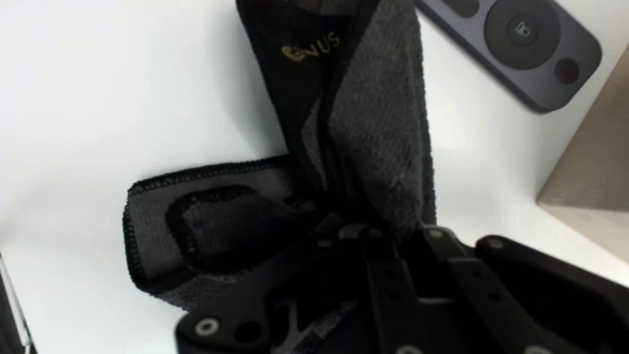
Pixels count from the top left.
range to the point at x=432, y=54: 189 millimeters
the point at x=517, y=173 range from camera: 190 millimeters
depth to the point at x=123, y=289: 184 millimeters
